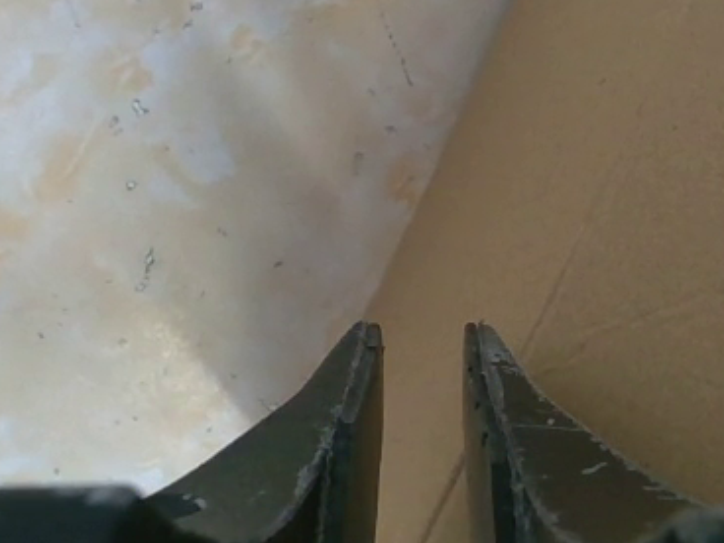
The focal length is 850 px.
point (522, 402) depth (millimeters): 105
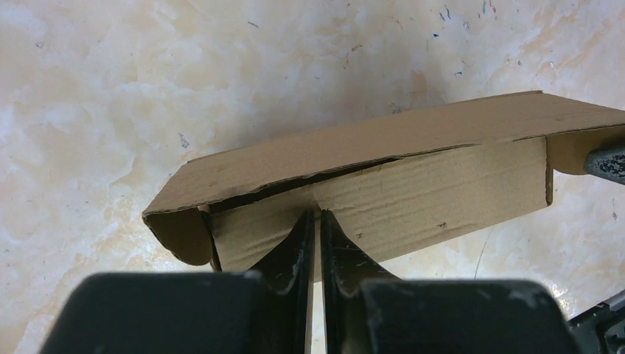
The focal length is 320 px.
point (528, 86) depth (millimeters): 256
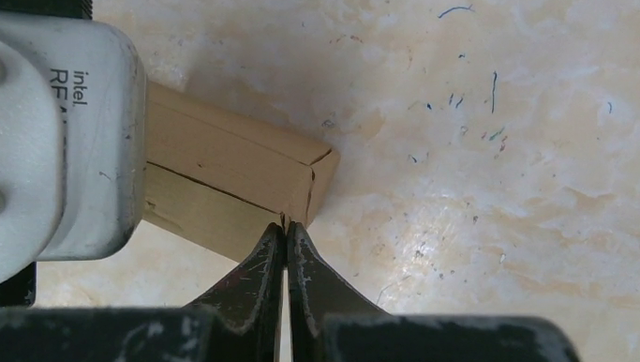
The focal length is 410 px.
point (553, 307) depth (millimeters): 263
